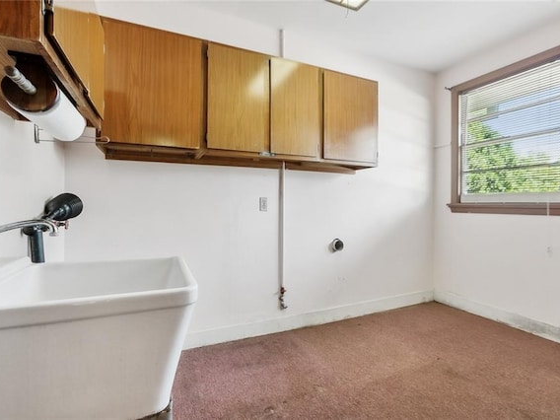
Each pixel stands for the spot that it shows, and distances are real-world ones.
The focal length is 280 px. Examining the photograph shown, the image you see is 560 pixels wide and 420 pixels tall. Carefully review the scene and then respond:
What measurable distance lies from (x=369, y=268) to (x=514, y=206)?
4.62ft

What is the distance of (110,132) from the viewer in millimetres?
1571

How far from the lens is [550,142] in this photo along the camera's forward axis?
7.88ft

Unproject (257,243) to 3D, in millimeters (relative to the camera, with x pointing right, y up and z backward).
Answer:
(-187, -277, -2342)

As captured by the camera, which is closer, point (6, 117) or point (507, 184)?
point (6, 117)

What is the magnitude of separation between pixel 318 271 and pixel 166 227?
1.38 m

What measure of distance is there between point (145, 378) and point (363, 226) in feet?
8.01

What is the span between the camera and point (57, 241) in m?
1.69

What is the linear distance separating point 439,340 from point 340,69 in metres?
2.54

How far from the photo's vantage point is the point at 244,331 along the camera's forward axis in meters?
2.28

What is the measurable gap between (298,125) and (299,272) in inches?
49.3

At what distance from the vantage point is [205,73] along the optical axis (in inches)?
72.2

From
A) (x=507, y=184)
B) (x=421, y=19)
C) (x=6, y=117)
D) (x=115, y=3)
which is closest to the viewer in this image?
(x=6, y=117)

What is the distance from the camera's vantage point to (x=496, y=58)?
274cm

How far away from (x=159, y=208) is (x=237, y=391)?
1.30 meters

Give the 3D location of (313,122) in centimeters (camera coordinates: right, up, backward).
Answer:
(26, 68, -218)

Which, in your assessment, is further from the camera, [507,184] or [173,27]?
[507,184]

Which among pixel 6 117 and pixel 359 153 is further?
pixel 359 153

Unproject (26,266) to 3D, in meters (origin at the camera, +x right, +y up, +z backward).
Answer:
(-0.89, -0.20, -0.98)

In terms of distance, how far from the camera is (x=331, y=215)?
2.65 m

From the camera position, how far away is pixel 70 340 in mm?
596

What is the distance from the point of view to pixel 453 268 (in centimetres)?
309

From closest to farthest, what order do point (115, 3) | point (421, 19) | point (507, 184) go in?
point (115, 3), point (421, 19), point (507, 184)
